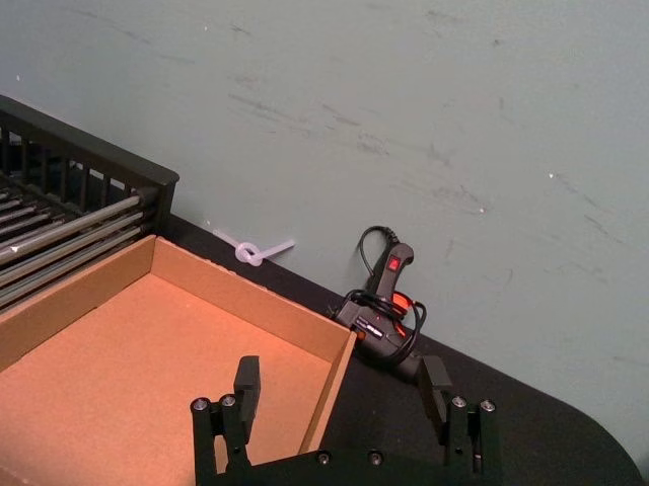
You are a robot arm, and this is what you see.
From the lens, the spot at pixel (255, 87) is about 39.0cm away.
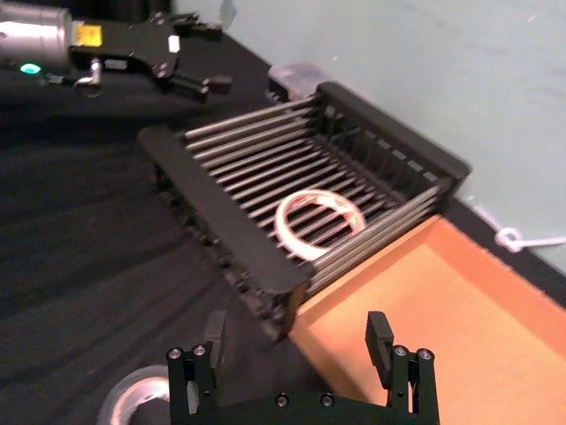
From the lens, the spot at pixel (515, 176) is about 39.4cm away.
